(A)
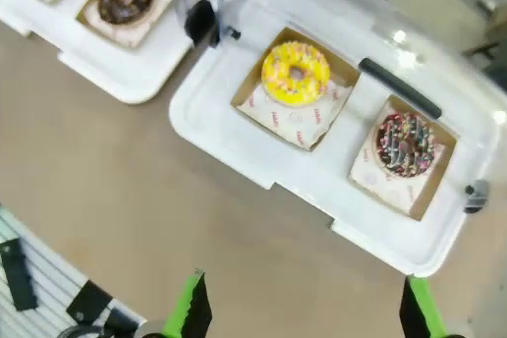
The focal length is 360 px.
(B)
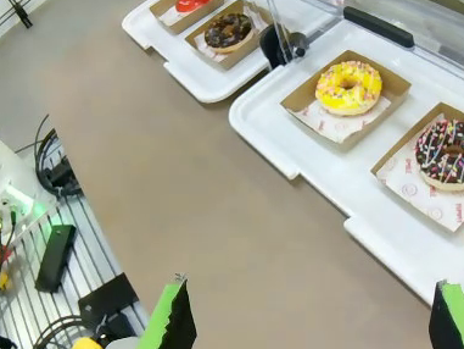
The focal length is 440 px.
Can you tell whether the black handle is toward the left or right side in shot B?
right
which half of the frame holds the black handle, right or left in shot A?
right
